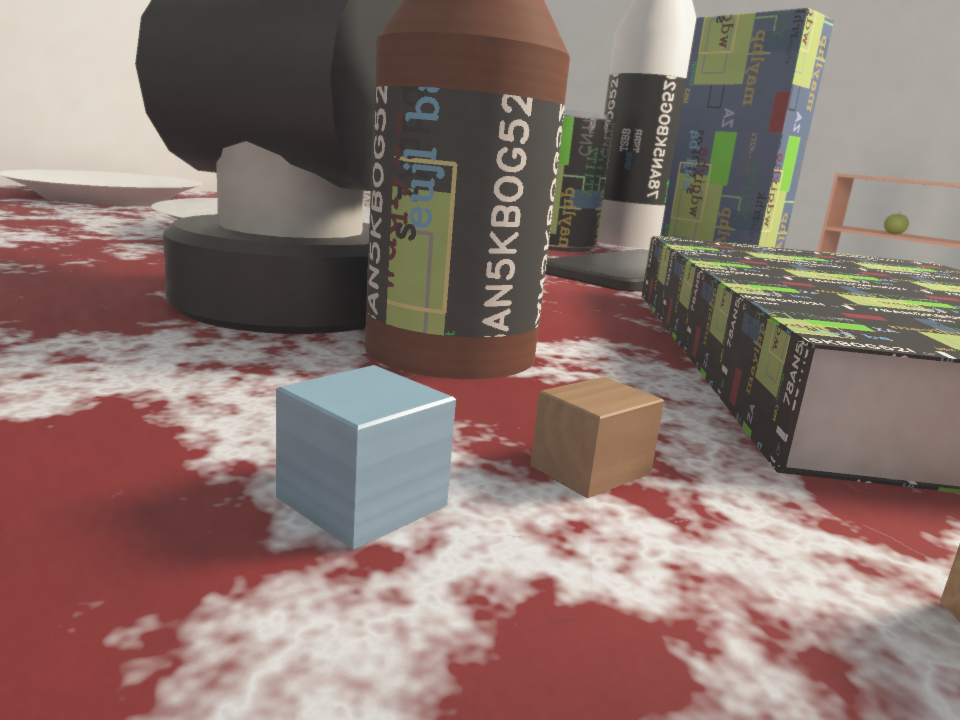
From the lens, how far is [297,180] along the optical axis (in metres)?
0.264

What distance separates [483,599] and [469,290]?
12.1 centimetres

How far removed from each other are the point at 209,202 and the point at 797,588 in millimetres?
509

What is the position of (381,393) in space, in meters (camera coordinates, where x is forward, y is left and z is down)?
(0.138, 0.020, 0.007)

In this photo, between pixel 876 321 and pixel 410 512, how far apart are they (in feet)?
0.511

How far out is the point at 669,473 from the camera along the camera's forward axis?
174 millimetres

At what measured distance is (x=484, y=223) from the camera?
215 millimetres

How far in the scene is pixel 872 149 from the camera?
3075mm

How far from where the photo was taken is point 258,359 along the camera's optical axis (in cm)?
23.1

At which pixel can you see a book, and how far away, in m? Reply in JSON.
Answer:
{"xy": [822, 355], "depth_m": 0.172}

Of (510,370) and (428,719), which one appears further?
(510,370)

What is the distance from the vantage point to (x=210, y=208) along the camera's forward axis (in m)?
0.518

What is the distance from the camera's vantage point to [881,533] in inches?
6.05

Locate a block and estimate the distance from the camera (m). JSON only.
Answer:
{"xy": [595, 435], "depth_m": 0.152}

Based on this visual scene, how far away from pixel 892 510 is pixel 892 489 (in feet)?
0.045

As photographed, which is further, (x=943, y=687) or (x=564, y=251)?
(x=564, y=251)

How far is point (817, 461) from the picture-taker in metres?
0.180

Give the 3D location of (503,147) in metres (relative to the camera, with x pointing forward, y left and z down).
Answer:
(0.209, -0.007, -0.066)
